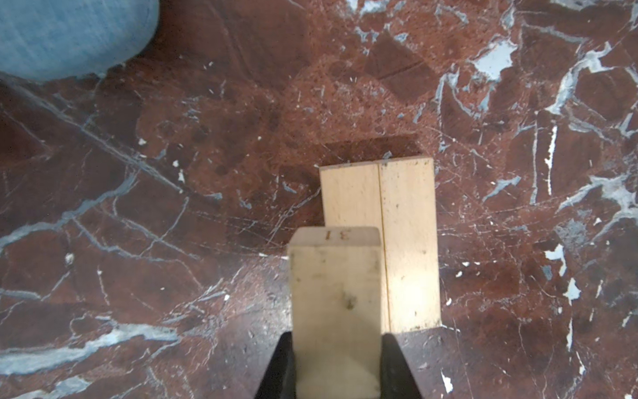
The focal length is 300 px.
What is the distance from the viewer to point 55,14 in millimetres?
95

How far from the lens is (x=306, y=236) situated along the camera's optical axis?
0.275 feet

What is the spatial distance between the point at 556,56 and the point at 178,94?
0.176 metres

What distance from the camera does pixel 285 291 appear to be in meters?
0.148

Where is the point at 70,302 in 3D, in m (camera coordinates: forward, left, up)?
(0.147, 0.110, -0.043)

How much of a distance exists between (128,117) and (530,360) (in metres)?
0.232

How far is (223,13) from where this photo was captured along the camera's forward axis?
0.125m

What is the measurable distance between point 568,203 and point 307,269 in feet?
0.488

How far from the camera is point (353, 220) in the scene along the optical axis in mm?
127

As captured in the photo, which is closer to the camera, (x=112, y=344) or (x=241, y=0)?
(x=241, y=0)

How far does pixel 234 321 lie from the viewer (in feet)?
0.494

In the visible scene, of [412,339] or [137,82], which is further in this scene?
[412,339]

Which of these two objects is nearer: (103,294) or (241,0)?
(241,0)

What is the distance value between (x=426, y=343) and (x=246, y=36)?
0.165m

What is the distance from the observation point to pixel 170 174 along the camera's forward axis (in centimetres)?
13.7

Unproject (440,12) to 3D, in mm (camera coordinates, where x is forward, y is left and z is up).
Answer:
(126, -55, 79)

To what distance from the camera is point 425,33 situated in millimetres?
127

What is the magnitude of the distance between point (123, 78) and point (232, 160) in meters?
0.053

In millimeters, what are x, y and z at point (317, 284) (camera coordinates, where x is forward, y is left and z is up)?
(81, 0, -21)

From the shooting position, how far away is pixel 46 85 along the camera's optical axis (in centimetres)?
13.0

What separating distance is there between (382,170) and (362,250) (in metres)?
0.054
